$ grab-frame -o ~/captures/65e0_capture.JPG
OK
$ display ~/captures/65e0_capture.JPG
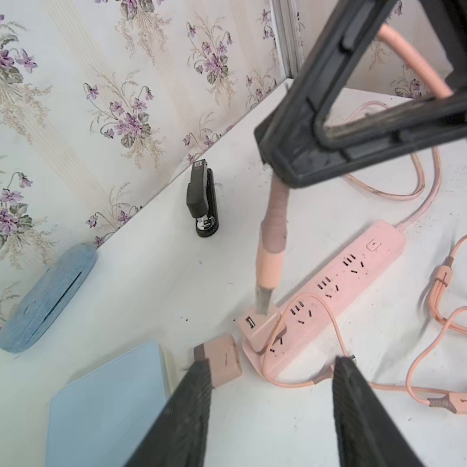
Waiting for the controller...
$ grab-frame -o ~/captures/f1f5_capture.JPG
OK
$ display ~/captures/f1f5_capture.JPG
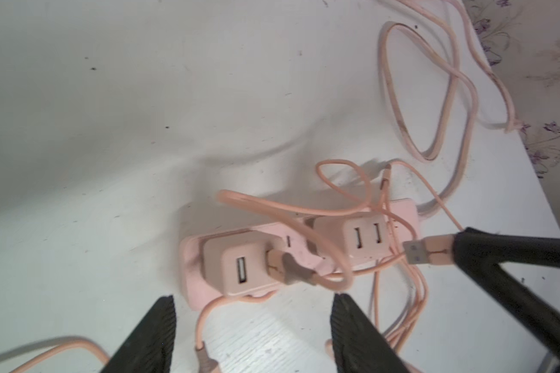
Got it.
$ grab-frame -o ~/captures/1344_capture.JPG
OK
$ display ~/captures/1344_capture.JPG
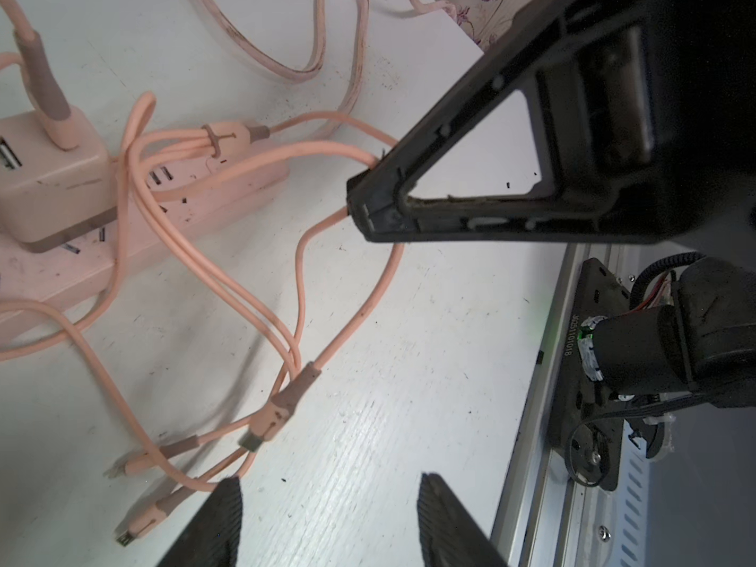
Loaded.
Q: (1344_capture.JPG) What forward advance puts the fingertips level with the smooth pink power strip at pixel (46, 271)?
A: 7.8cm
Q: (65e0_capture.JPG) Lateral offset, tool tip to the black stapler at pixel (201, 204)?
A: left: 10.8cm
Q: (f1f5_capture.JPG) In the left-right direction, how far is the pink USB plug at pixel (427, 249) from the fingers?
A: right: 9.6cm
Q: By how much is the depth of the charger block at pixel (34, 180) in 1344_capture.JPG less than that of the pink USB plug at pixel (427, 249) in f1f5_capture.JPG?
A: 4.1cm
